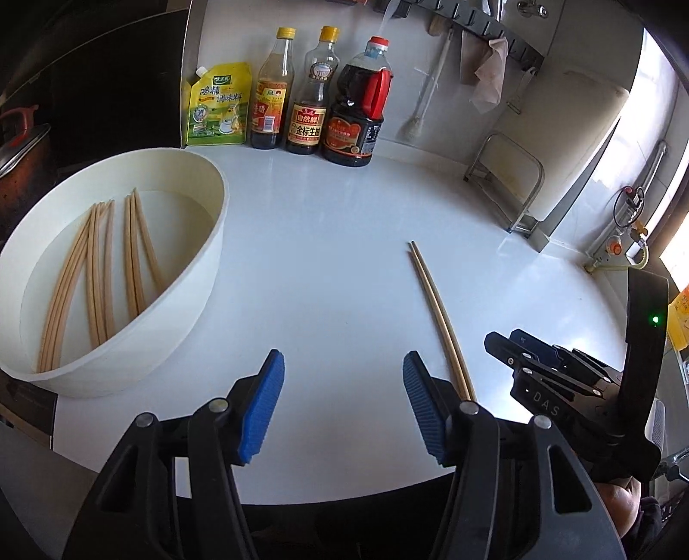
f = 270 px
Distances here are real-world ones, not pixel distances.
What's the distance between point (418, 284) and point (413, 284)? -> 0.8 cm.
i need the depth for point (393, 364) -> 22.5 cm.
Let me check the distance from point (448, 285) to point (393, 364). -> 14.1 cm.
Judging by depth only, is point (448, 285) nearer to the viewer than point (360, 473)? (Y/N) -> N.
Seen from the camera, which is farther off, point (464, 272) or point (413, 284)? -> Point (464, 272).
Find the depth of point (418, 284). -> 29.9 cm.
What depth does the camera see point (166, 452) at? -> 5.6 cm.
